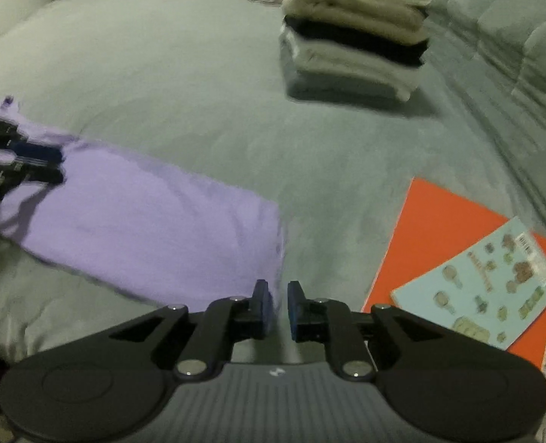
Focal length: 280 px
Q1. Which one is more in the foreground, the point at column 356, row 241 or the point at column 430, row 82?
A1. the point at column 356, row 241

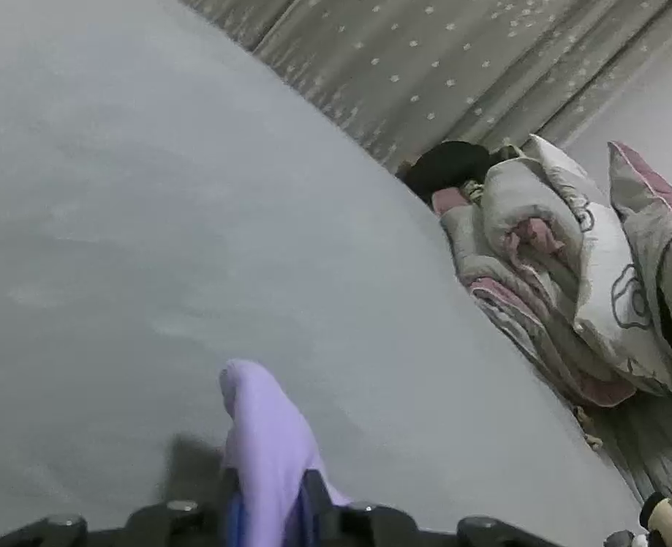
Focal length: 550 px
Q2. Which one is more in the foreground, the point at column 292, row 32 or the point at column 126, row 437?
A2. the point at column 126, row 437

